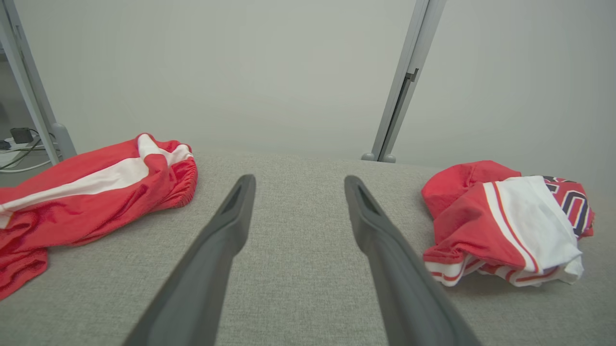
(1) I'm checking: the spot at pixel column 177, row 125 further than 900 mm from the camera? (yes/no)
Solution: no
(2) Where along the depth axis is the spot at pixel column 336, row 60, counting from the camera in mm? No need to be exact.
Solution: about 610 mm
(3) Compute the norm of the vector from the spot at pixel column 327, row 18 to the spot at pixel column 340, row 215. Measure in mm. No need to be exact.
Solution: about 496 mm
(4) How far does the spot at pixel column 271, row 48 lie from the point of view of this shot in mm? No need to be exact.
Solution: about 595 mm
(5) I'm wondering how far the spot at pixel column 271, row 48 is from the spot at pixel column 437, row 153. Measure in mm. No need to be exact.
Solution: about 595 mm
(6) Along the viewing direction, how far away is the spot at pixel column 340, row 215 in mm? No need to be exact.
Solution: about 292 mm
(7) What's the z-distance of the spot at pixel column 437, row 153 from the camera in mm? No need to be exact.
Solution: about 755 mm
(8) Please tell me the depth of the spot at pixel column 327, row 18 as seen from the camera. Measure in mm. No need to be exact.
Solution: about 561 mm
